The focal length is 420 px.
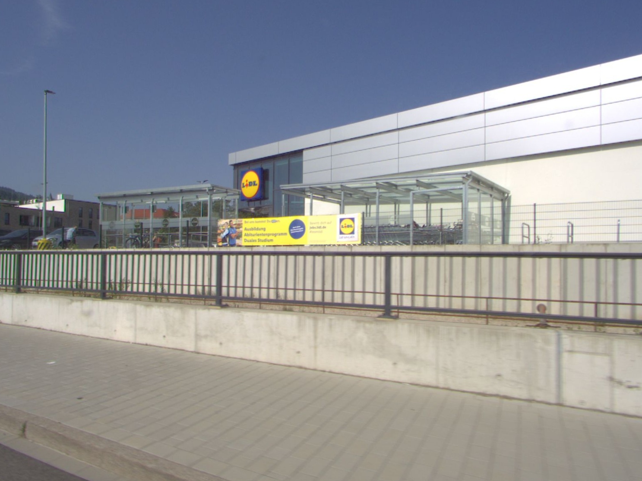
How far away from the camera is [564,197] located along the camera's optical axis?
17505 mm

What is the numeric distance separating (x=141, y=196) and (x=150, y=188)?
90 centimetres

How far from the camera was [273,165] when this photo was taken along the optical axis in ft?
89.4

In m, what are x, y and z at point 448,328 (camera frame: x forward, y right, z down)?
(9.77, 2.89, 1.93)

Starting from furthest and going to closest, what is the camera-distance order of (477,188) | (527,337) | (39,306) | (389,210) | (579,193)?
1. (389,210)
2. (579,193)
3. (477,188)
4. (527,337)
5. (39,306)

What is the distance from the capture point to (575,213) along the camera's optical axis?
17.2 m

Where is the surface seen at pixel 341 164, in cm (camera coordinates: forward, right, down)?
(2392, 111, -411)

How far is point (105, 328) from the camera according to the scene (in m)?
6.63

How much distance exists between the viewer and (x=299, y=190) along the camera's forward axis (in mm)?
20781

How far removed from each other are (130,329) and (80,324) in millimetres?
1223

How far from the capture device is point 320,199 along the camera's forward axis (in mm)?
22165

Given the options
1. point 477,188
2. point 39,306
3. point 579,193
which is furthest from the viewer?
point 579,193

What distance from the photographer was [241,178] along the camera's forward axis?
28500 millimetres

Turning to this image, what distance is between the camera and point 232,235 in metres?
16.5

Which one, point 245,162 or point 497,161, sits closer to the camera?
point 497,161

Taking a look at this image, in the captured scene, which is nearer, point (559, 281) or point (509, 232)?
point (559, 281)

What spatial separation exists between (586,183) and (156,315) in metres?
17.1

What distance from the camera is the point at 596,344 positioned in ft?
28.2

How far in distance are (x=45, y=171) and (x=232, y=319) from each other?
21.2 meters

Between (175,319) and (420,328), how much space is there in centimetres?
604

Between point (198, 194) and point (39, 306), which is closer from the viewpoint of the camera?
point (39, 306)

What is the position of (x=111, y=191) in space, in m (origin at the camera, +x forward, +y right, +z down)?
(19.25, -9.75, -2.20)

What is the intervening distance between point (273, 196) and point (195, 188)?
982 centimetres
